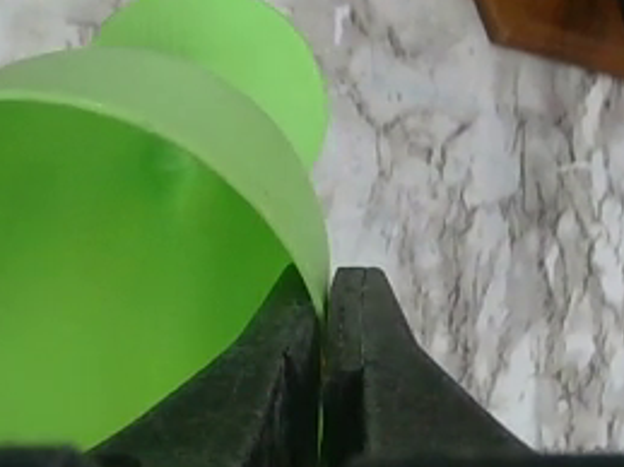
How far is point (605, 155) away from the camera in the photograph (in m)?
0.458

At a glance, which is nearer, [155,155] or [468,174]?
[155,155]

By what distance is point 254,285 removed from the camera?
0.613 ft

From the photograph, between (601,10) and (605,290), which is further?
(605,290)

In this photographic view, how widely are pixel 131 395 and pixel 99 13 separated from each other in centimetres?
25.6

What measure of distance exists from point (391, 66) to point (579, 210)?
11.8 cm

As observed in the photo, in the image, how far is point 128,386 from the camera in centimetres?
18.2

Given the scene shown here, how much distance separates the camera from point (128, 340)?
0.185 metres

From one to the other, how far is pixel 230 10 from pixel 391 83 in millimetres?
173

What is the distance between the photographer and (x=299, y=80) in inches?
10.95

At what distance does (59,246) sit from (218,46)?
0.101m

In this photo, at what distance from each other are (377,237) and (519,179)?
0.076 meters

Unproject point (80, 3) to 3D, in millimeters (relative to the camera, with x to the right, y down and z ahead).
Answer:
(-96, -96, 397)

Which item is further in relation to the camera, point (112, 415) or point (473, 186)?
point (473, 186)

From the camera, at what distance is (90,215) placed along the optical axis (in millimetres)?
185

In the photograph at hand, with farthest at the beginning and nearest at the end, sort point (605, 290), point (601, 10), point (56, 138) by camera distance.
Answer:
point (605, 290)
point (601, 10)
point (56, 138)

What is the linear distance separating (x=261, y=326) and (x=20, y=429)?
74 mm

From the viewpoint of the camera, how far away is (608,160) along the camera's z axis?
0.458 m

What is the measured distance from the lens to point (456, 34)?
0.436m

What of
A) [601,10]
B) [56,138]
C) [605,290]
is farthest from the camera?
[605,290]

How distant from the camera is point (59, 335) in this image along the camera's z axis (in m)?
0.180

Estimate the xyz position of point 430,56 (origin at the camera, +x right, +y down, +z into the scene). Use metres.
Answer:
(0.055, -0.082, 0.434)

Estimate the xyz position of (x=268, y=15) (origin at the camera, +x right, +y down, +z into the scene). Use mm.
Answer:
(-12, -63, 271)
